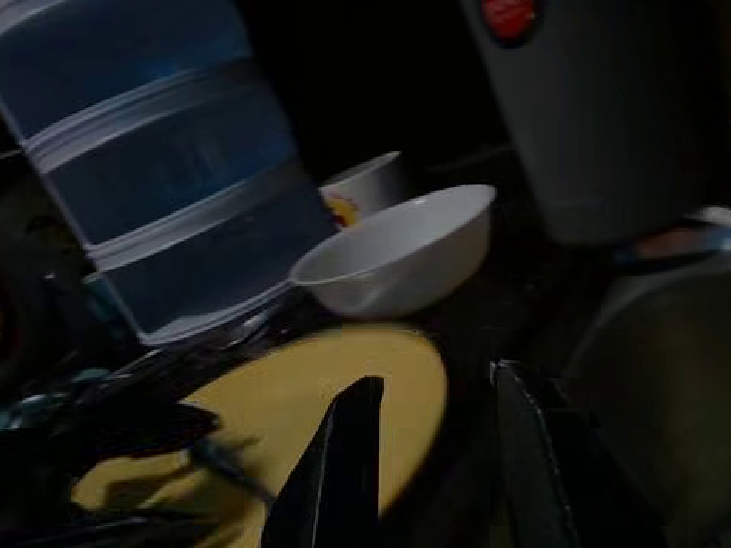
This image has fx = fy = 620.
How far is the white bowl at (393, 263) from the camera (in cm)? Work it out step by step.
True size ≈ 12.6 cm
Endpoints: (317, 298), (490, 219)
Apparent size = √((490 - 317)² + (298 - 219)²) = 190 px
Distance from the camera = focal length · true size / apparent size = 620 · 12.6 / 190 = 41.1 cm
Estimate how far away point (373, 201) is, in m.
0.562
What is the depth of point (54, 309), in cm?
60.1
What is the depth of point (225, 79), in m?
0.553
